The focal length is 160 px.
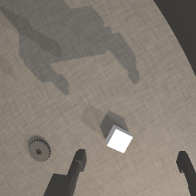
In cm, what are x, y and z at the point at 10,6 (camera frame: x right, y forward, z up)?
(-16.1, 21.9, 16.0)

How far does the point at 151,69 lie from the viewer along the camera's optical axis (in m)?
0.230

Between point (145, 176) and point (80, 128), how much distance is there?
13.9 cm

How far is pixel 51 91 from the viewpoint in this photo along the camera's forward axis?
23.0 centimetres

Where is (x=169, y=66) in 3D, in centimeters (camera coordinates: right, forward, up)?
(11.2, 23.0, 5.3)

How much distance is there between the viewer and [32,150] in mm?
226

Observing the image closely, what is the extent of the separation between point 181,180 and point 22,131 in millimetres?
301

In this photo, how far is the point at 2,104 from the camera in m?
0.229

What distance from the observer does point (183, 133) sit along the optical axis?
237 mm

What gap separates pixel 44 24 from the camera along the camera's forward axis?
22.3 cm

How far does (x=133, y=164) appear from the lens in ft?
0.783

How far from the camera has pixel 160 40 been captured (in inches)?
8.94

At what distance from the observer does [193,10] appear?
493 millimetres

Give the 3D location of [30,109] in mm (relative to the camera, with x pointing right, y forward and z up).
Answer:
(-105, 231, -17)
